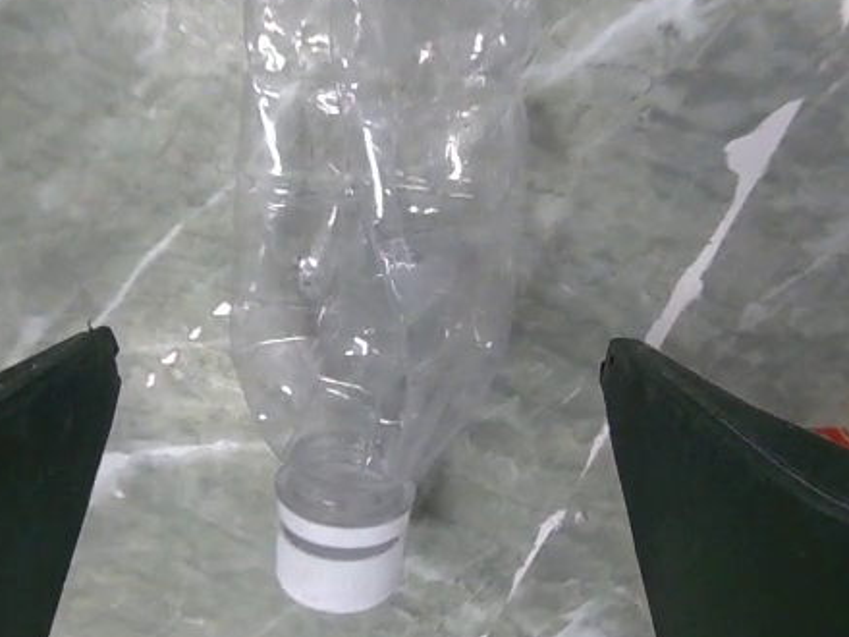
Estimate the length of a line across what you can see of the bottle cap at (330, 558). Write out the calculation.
True size ≈ 2.9 cm
Opposite edges: (275, 554), (400, 565)
Size in pixels = sqrt((400 - 275)^2 + (565 - 554)^2) = 125 px
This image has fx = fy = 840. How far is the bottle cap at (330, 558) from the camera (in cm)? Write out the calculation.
Depth = focal length * true size / size in pixels = 840 * 2.9 / 125 = 19.5 cm
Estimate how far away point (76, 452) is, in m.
0.13
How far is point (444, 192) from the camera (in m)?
0.21
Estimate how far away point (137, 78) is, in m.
0.21
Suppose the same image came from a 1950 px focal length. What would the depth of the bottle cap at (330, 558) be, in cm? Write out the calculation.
Depth = focal length * true size / size in pixels = 1950 * 2.9 / 125 = 45.2 cm
